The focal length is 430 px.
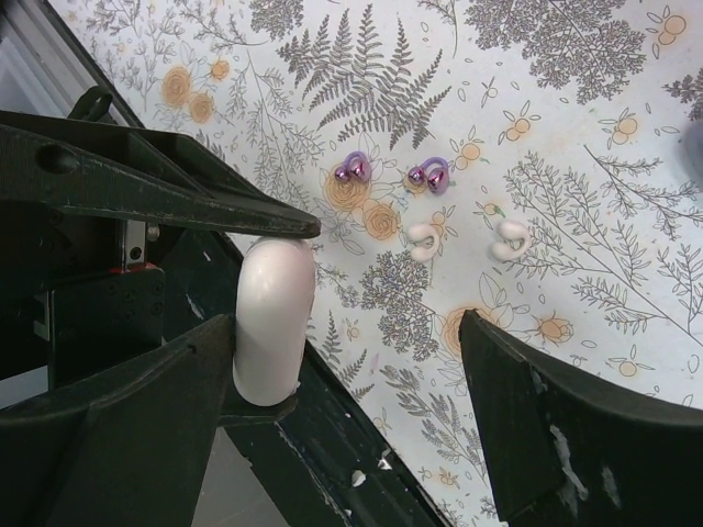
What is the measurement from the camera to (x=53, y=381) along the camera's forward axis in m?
0.165

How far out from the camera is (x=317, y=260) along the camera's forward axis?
0.358m

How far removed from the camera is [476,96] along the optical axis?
299 millimetres

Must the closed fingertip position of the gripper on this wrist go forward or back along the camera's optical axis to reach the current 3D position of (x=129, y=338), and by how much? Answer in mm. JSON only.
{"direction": "forward", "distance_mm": 41}

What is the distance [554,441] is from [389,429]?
271 millimetres

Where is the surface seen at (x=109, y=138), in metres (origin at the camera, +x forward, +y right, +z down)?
(0.154, -0.087, -0.047)

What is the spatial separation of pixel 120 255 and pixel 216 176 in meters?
0.058

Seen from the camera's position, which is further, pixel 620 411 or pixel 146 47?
pixel 146 47

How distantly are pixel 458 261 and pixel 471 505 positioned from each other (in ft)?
0.581

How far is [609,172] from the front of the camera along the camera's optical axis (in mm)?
266

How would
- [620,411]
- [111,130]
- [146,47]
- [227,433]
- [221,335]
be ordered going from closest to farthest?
[620,411], [221,335], [111,130], [227,433], [146,47]

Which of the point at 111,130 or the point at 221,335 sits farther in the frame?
the point at 111,130

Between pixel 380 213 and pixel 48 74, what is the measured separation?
1.533 feet

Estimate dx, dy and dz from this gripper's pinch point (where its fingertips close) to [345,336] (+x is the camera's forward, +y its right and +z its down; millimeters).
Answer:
(200, -4, 36)

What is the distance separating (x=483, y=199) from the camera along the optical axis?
0.299 m

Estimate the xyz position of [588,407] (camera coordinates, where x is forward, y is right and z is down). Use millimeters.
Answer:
(71, 39, 23)

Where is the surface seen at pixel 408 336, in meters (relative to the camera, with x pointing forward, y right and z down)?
(0.327, 0.042, 0.051)

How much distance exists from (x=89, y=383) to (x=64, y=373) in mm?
102

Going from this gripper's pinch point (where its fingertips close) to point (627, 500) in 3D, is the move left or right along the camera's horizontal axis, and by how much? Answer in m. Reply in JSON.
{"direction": "right", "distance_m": 0.042}

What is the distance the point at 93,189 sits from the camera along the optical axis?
0.125 m

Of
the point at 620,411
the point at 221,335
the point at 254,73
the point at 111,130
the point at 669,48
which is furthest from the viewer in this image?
the point at 254,73

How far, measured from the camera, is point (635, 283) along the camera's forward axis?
0.263m

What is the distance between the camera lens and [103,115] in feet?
1.530

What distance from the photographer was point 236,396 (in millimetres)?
165

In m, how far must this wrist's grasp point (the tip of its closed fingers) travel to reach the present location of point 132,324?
0.105

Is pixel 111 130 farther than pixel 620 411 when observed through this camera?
Yes

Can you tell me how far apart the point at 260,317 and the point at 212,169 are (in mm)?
67
